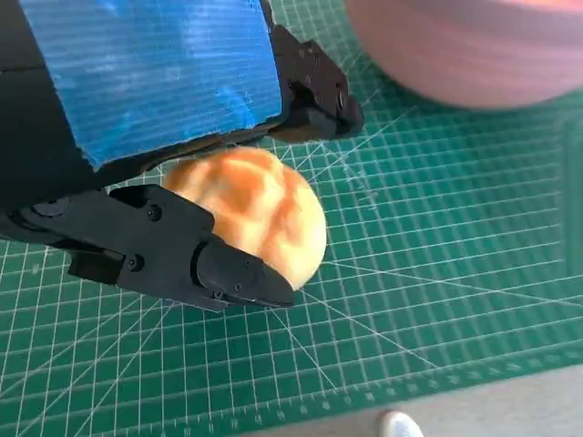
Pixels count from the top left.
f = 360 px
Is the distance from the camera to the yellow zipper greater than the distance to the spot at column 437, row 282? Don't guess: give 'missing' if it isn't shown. missing
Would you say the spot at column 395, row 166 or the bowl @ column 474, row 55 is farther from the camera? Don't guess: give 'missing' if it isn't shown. spot at column 395, row 166
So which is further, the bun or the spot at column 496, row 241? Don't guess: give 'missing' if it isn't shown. spot at column 496, row 241
